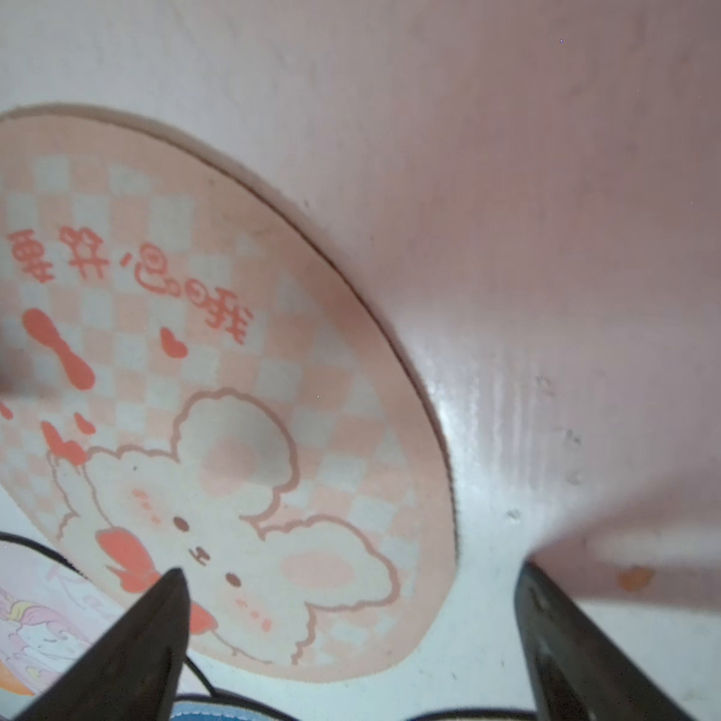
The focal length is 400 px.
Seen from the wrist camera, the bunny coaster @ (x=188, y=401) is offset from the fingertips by 2 inches left.
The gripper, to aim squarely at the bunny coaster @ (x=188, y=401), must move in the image up.
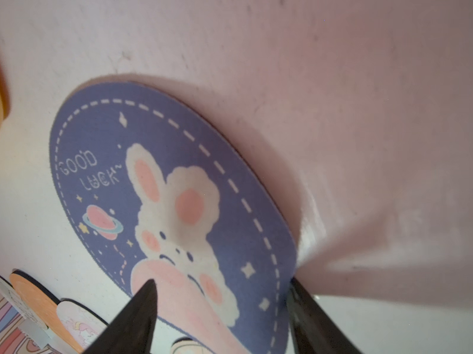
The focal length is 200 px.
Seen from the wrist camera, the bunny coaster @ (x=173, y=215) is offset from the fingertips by 1 inch left.
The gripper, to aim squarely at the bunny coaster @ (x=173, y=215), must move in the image up.
